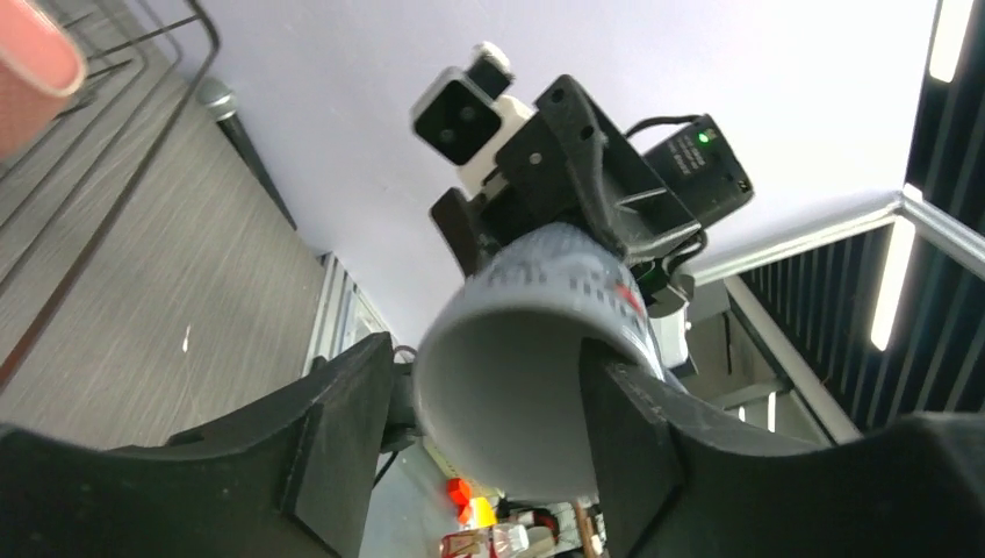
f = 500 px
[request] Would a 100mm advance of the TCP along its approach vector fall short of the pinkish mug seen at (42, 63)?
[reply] yes
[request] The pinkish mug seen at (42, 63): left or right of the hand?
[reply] left
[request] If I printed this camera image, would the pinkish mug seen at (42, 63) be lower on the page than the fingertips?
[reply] no
